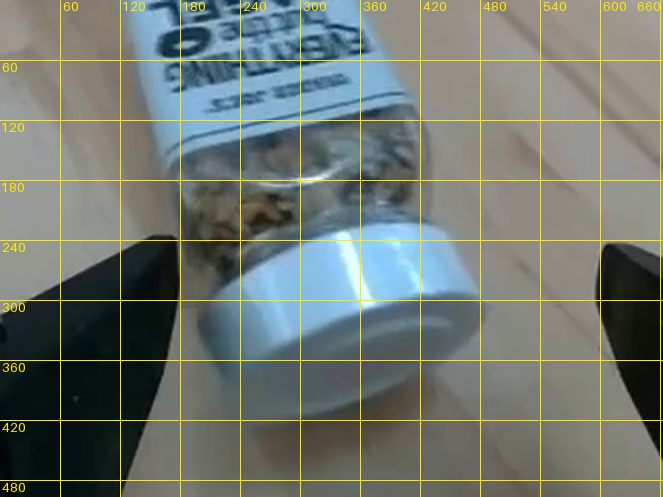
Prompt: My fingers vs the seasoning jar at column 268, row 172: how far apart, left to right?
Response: Left by 2 centimeters

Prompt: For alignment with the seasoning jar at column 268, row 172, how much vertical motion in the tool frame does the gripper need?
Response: Up by 2 centimeters

